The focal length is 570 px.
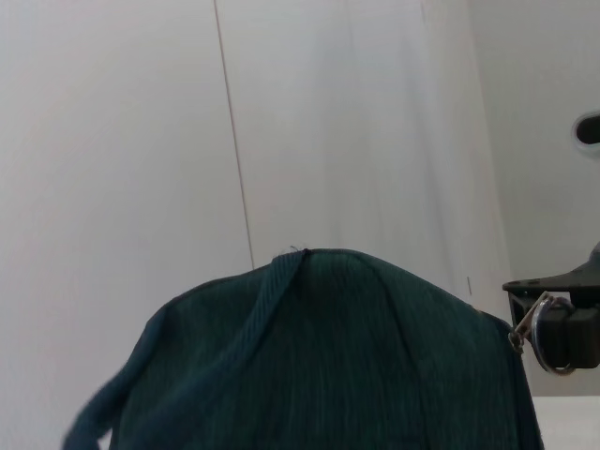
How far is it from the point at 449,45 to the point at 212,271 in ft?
3.477

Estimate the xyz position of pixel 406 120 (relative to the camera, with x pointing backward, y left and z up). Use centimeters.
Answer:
(-112.4, -22.1, 21.1)

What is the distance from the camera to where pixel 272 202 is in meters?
0.728

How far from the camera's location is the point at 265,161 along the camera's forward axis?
0.731 metres

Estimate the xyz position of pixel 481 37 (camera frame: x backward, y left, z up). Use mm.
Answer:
(-1621, -527, 537)

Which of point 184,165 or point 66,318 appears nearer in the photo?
point 66,318

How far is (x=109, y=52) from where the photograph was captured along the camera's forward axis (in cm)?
55.6

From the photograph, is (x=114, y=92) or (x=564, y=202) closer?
(x=114, y=92)

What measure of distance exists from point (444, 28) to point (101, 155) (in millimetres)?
1127

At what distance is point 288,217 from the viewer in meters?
0.750

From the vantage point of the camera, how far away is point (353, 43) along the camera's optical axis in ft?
3.251

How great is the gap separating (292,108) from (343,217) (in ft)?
0.599

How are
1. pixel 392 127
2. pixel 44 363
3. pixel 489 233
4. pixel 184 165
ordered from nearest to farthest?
1. pixel 44 363
2. pixel 184 165
3. pixel 392 127
4. pixel 489 233

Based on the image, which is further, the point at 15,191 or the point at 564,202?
the point at 564,202

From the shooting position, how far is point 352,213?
2.927ft

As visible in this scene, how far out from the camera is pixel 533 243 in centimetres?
156.2

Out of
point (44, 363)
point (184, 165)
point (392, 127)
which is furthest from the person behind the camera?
point (392, 127)

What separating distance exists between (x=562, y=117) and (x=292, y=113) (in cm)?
102.3

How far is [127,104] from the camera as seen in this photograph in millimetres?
564

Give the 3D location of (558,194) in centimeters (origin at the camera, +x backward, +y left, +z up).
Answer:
(-153.0, -70.2, 8.8)

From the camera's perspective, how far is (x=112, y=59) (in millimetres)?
558

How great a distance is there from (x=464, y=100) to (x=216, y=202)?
100.9cm

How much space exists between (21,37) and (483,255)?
3.796 ft
